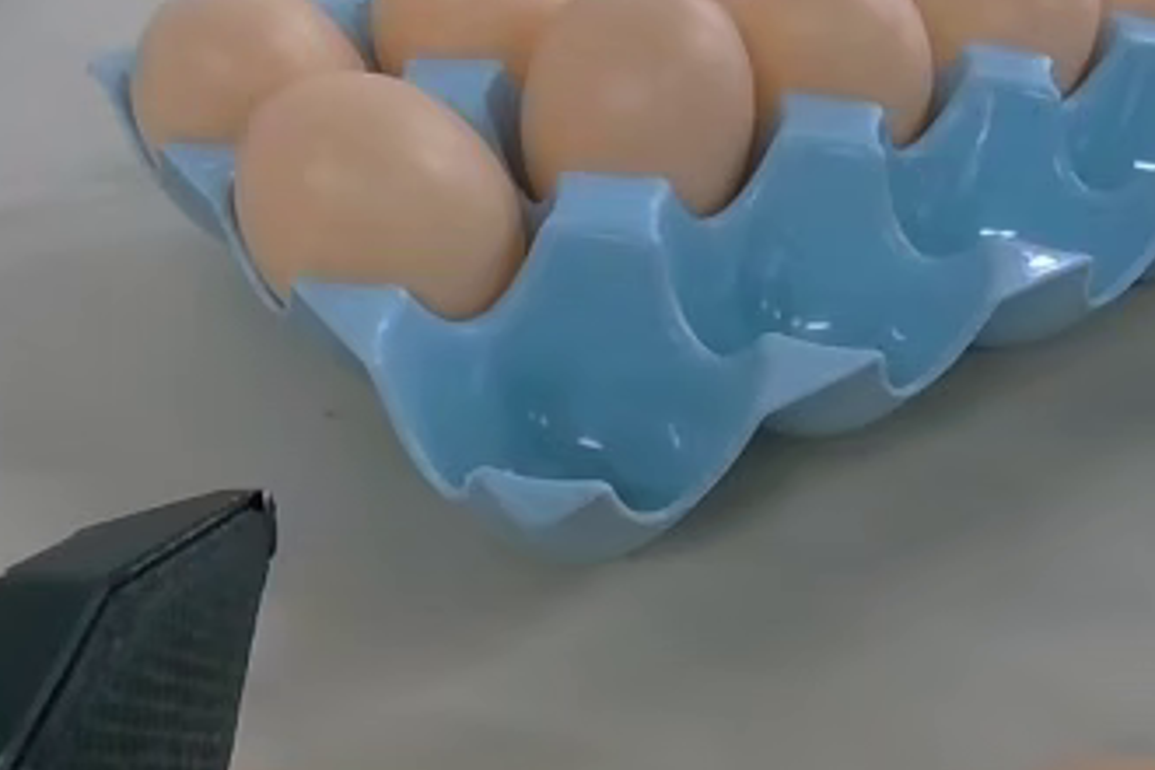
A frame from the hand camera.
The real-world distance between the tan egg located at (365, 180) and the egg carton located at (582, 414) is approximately 4.4 centimeters.
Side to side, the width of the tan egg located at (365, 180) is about 4.0 centimeters.
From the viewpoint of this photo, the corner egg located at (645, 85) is 21.1 centimeters away.
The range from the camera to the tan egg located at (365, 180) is 19.1 centimeters.
